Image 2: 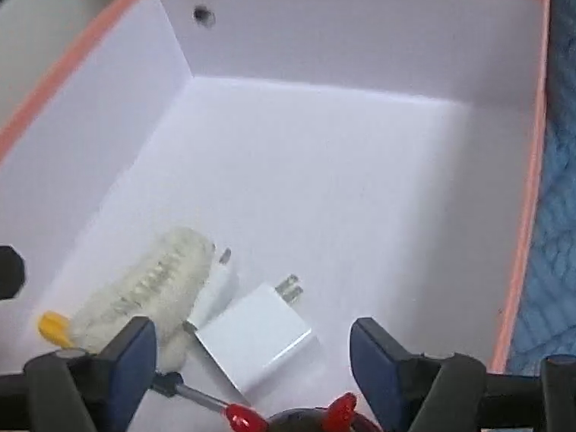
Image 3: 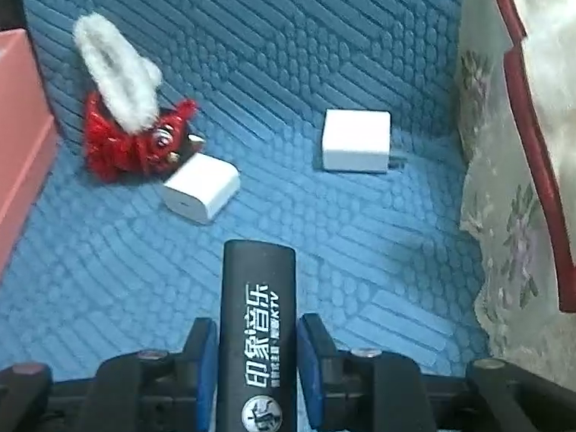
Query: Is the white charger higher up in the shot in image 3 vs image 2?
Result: yes
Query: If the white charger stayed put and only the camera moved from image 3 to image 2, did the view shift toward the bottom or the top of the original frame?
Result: the top
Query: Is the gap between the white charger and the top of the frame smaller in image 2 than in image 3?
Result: no
